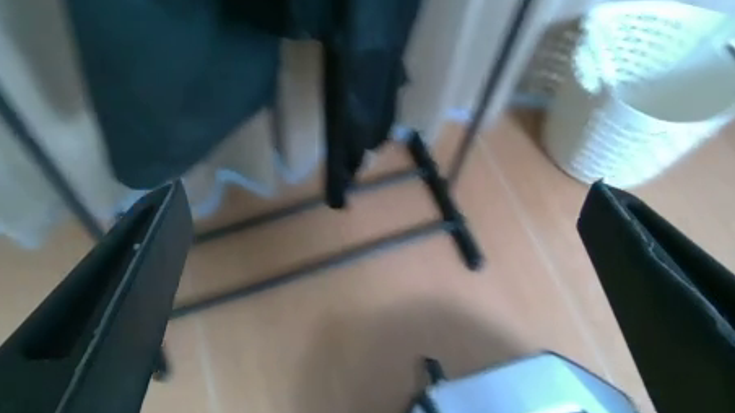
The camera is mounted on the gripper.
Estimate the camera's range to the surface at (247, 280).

About 122.8 centimeters from the camera.

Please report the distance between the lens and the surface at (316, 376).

The depth is 112.4 centimeters.

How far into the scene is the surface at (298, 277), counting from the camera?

123.3 centimeters or so.

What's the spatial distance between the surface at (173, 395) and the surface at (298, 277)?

Somewhere around 37.2 centimeters.

